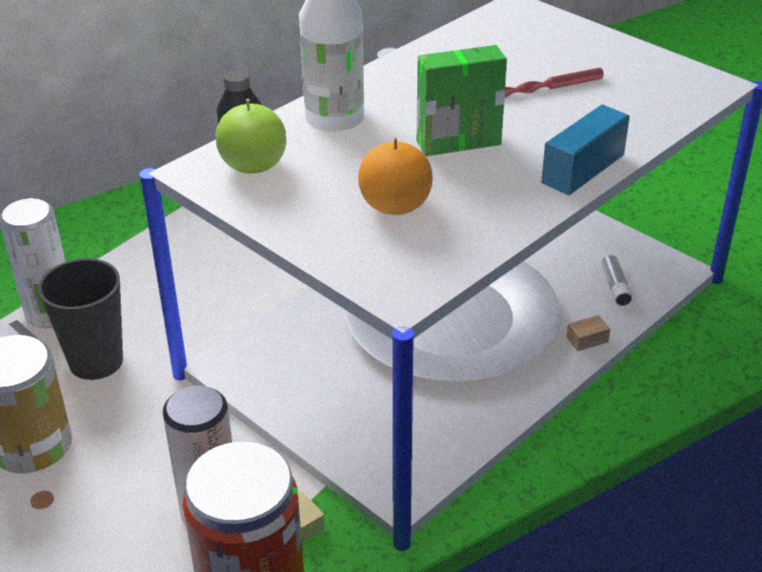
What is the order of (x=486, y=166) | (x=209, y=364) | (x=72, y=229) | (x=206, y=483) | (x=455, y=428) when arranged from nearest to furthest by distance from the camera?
(x=206, y=483), (x=486, y=166), (x=455, y=428), (x=209, y=364), (x=72, y=229)

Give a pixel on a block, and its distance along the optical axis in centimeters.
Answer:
(585, 149), 97.7 centimeters

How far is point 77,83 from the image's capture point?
4.893 feet

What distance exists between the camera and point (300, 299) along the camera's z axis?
4.092ft

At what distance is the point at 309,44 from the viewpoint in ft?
3.378

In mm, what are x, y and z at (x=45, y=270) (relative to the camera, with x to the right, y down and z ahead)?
(-339, -16, 1186)

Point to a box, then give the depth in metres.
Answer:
(460, 99), 1.015 metres

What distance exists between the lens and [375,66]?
1.172 meters

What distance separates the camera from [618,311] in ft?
4.031

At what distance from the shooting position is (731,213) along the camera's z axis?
122.4 cm

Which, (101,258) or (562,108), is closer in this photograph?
(562,108)

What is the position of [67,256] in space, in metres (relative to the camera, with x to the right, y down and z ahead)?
(-0.356, -0.033, 1.331)

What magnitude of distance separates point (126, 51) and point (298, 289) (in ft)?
1.460

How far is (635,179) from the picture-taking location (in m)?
1.031

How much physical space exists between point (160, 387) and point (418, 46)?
1.422 feet

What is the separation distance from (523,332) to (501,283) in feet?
0.272

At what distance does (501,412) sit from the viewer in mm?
1115

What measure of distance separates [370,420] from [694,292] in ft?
1.303

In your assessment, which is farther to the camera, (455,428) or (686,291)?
(686,291)
